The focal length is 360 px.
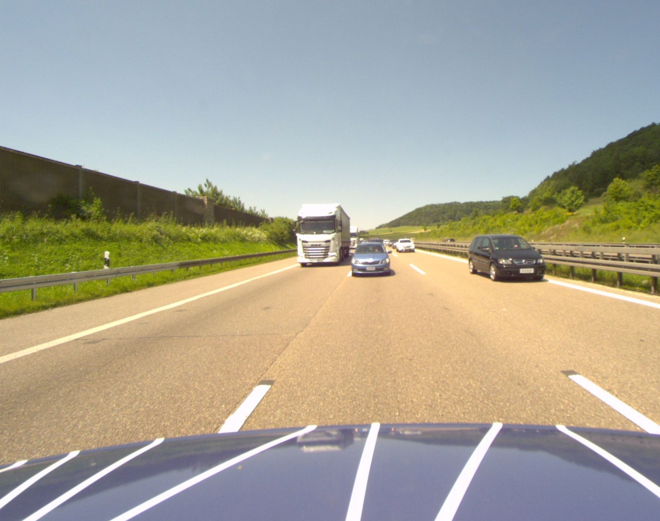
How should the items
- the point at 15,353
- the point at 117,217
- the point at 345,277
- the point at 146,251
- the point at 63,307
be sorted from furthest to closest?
the point at 117,217, the point at 146,251, the point at 345,277, the point at 63,307, the point at 15,353

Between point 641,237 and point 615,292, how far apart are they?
37.1m

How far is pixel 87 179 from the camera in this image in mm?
21319

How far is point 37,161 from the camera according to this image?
60.2ft

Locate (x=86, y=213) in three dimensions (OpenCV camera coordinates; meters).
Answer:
(-12.08, -2.47, 19.97)

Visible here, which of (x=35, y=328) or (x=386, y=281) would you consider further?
(x=386, y=281)

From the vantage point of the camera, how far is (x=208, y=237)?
30437mm

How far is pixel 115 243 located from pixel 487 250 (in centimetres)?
1817

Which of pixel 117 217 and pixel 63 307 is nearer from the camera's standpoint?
pixel 63 307

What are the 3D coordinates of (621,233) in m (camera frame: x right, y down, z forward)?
(36.22, -3.27, 40.15)

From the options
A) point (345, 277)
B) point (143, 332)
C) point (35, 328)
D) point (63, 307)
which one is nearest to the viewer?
point (143, 332)

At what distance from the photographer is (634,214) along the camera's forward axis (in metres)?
41.8

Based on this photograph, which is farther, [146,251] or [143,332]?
[146,251]

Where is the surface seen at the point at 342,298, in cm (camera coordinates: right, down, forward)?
(45, 108, 1053)

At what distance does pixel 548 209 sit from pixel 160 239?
75502mm

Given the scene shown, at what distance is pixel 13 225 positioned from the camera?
613 inches

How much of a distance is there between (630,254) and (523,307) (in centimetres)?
439

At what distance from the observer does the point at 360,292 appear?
11.5m

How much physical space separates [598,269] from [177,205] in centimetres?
2952

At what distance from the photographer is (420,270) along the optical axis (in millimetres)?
17727

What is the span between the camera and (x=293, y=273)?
1904 cm

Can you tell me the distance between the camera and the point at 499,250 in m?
13.6

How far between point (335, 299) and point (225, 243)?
81.3 feet
